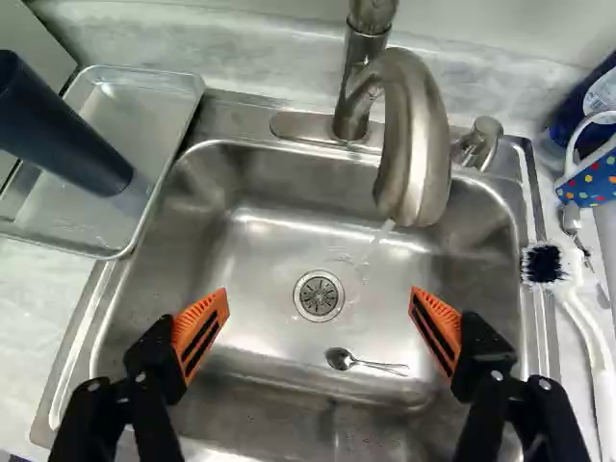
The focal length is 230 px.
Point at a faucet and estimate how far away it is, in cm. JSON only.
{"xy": [416, 144], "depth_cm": 14.4}
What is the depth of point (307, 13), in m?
0.325
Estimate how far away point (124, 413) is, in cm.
10.6
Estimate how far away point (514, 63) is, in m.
0.318
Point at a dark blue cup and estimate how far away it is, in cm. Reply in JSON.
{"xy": [61, 130], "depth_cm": 24.1}
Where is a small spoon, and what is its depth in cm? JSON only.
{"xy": [366, 362], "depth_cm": 46.7}
